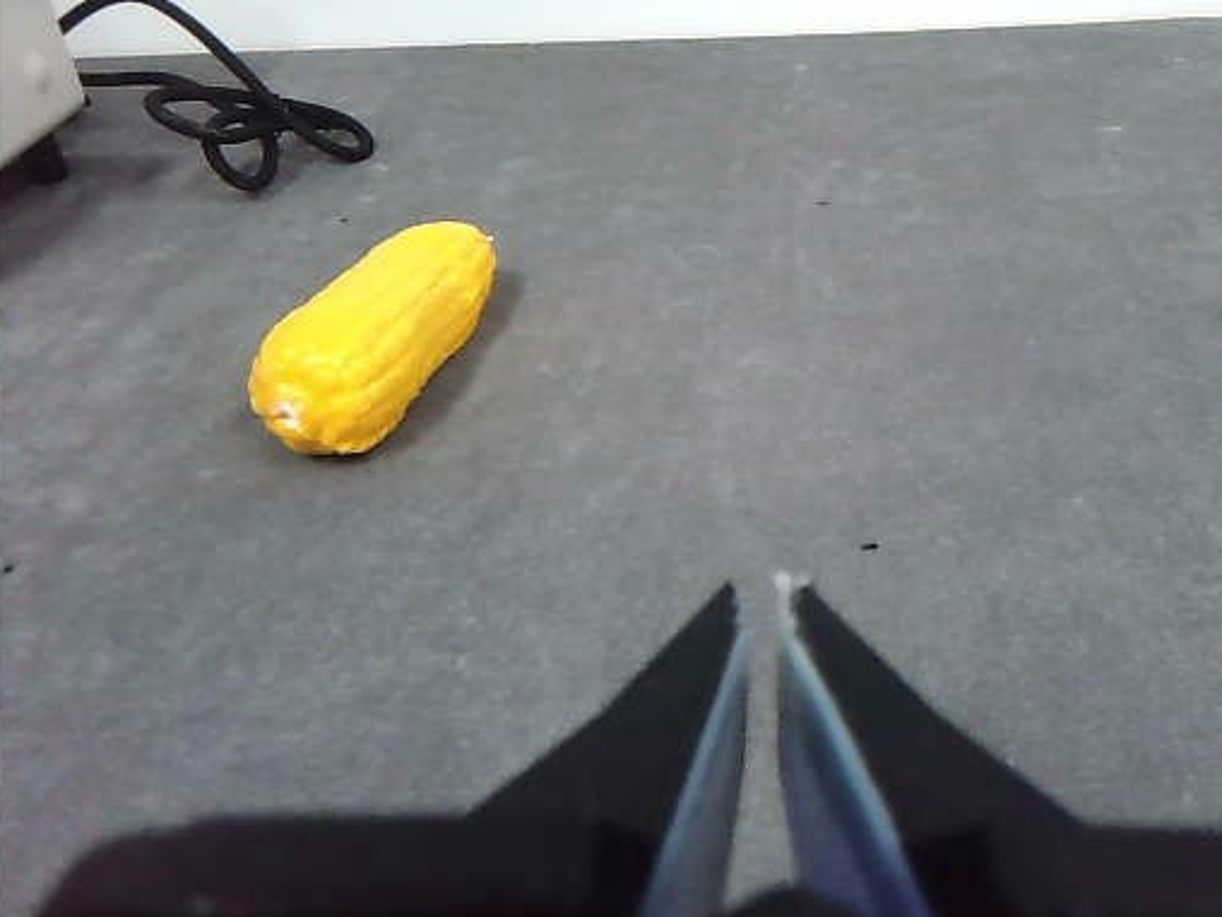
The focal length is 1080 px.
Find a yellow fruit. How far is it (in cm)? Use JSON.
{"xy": [340, 367], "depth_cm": 32.9}
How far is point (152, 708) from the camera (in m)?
0.266
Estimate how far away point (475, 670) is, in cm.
27.5
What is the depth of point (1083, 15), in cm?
72.2
